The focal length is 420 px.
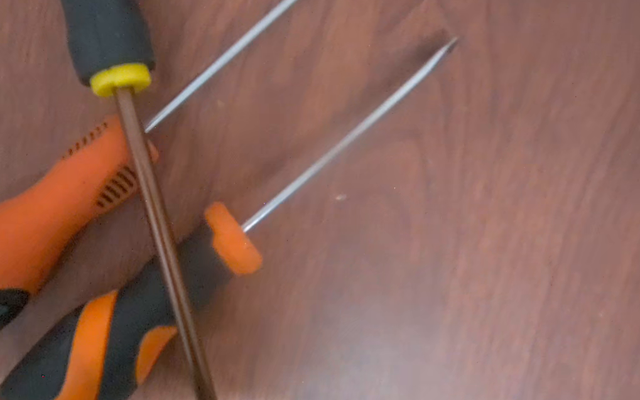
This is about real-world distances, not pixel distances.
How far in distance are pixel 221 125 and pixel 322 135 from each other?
1.10 inches

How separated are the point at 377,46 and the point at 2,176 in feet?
0.35

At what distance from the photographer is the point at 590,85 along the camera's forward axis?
0.441 feet

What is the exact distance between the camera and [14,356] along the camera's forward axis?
0.352ft

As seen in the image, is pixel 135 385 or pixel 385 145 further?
pixel 385 145

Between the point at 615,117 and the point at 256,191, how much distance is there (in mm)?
102

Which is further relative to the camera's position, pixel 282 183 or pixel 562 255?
pixel 562 255

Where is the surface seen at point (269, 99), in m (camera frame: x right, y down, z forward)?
(-0.015, -0.026, 0.114)

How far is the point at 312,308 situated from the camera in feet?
0.41

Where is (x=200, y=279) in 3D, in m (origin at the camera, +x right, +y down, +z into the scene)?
(-0.030, 0.018, 0.101)

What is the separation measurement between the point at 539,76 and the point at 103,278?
0.13 meters

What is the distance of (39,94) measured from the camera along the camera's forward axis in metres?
0.10

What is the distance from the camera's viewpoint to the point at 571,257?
0.462 ft

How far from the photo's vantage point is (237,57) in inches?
4.36

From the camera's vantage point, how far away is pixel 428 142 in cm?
12.6

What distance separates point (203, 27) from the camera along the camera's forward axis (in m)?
0.11

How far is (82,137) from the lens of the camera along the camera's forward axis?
104 millimetres

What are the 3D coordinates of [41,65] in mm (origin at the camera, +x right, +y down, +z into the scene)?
(-74, -34, 99)

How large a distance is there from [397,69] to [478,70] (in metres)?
0.02

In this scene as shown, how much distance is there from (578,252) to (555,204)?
15 millimetres

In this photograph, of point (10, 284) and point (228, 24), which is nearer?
point (10, 284)

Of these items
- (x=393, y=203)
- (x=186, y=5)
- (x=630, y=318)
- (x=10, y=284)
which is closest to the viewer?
(x=10, y=284)

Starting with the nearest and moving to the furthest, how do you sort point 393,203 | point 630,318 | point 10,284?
point 10,284 < point 393,203 < point 630,318
